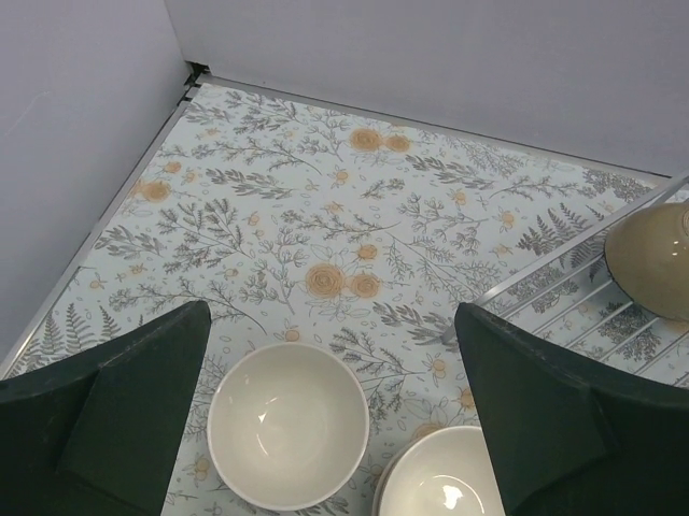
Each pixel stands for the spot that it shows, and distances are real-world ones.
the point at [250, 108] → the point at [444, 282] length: 0.336 m
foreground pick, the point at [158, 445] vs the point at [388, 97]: the point at [158, 445]
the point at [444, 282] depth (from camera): 0.431 m
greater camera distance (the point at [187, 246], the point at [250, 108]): the point at [250, 108]
